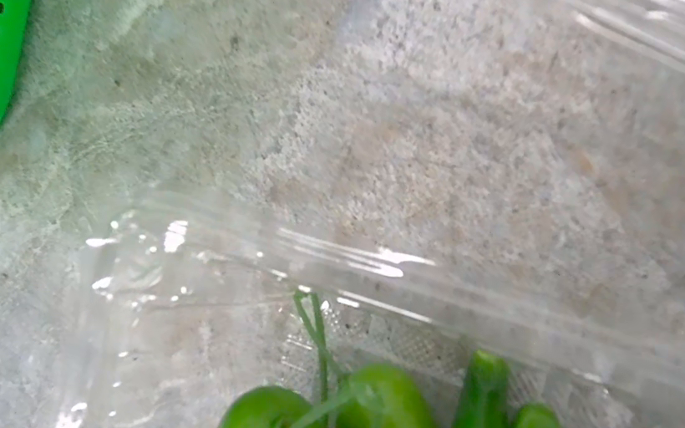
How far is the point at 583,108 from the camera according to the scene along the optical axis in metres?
0.13

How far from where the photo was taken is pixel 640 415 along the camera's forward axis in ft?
0.40

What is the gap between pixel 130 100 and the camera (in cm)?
18.4

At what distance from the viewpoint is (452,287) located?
0.14m

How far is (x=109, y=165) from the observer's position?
18.6 cm

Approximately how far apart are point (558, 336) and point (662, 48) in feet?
0.22

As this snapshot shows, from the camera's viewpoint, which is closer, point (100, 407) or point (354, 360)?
point (354, 360)

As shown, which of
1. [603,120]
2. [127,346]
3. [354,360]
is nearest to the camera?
[603,120]

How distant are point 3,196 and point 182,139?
7.7cm

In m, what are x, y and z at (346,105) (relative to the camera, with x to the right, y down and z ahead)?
(0.001, -0.027, 0.155)

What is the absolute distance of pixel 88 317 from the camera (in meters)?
0.19

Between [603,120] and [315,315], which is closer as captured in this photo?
[603,120]

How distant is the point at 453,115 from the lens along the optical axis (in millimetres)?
144

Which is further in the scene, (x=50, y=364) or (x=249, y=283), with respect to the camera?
(x=50, y=364)

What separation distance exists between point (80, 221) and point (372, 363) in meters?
0.11

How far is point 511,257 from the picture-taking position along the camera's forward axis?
0.446ft

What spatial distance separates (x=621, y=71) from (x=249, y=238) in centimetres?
10.5

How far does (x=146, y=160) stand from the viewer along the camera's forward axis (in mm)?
180

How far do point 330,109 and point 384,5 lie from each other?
0.096 ft

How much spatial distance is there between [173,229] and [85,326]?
0.04 m

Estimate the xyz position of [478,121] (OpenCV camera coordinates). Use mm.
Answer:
(34, -21, 141)

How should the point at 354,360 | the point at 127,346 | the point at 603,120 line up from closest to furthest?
the point at 603,120 → the point at 354,360 → the point at 127,346

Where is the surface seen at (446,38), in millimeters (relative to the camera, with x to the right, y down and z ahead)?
(27, -42, 146)
